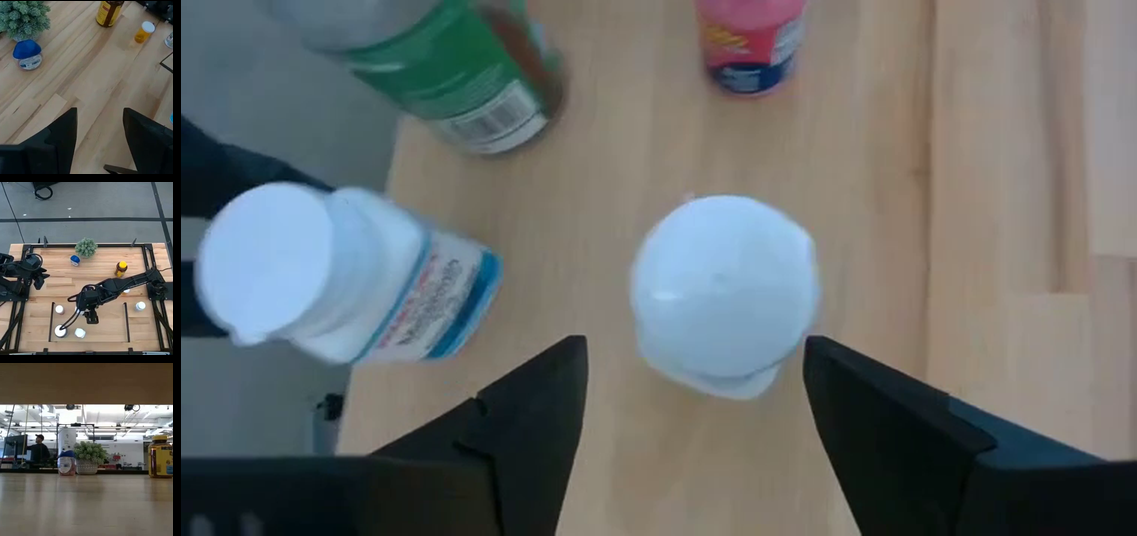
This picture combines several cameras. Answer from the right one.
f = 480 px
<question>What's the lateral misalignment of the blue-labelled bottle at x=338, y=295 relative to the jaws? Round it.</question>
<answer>That's 9 centimeters left.</answer>
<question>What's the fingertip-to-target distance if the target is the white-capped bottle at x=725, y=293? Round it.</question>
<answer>About 2 centimeters straight-line.</answer>
